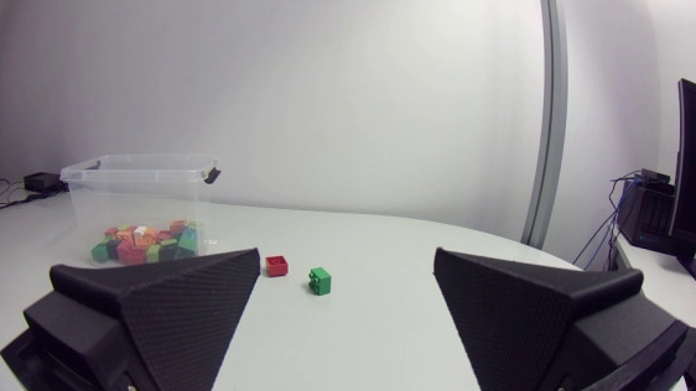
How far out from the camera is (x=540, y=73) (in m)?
0.731

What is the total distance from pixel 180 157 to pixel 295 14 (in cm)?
49.6

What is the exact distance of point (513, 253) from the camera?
1.872 feet

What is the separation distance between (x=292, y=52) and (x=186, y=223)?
21.39 inches

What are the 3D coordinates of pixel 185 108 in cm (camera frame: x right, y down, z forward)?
(-48.6, -25.5, 70.9)

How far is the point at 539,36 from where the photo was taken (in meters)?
0.694

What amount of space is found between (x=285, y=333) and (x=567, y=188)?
3.593ft

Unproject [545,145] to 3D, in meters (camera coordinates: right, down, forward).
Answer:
(0.503, -0.122, 0.582)

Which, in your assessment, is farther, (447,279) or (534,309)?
(447,279)

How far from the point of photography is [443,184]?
0.818m

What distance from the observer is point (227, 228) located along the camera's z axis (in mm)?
613

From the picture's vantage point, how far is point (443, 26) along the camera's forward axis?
2.243 feet

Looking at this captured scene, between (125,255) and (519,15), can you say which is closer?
(125,255)

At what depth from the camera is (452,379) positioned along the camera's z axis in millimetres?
247

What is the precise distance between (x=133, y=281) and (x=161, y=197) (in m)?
0.374

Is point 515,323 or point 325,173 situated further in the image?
point 325,173

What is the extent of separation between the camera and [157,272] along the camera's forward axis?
0.054m

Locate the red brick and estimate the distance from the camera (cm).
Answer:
(276, 266), 43.7 cm
